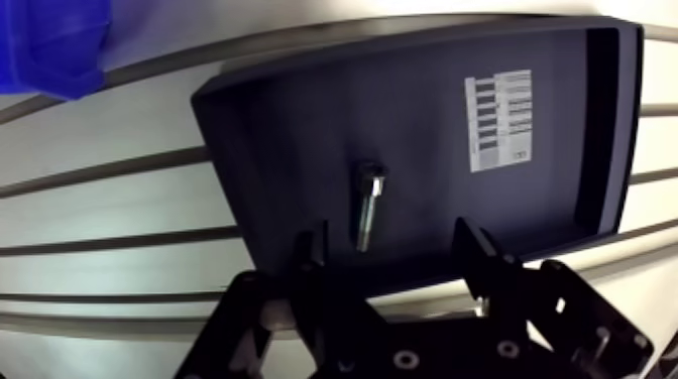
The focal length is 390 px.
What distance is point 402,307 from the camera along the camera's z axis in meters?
0.249

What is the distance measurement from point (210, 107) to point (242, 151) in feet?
0.102

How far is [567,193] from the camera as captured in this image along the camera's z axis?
0.641 feet

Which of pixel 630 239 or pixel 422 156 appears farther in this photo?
pixel 630 239

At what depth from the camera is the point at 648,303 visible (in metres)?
0.249

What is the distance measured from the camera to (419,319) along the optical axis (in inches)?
9.71

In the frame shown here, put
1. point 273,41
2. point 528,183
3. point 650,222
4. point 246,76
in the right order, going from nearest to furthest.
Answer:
point 246,76 → point 273,41 → point 528,183 → point 650,222

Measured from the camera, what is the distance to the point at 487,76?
0.164 meters

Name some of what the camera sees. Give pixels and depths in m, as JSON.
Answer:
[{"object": "dark tray", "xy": [281, 131], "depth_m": 0.178}]

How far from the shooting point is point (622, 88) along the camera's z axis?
0.141 metres

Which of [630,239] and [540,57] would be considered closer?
[540,57]

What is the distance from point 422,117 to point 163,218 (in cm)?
15.1

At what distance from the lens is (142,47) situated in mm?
161

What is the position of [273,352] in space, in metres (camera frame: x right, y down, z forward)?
(-0.036, 0.113, 0.259)

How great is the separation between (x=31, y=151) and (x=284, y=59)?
16.8 cm

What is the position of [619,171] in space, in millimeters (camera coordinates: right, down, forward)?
(160, -12, 165)

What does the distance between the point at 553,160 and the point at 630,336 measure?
0.124m

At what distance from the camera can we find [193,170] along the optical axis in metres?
0.196
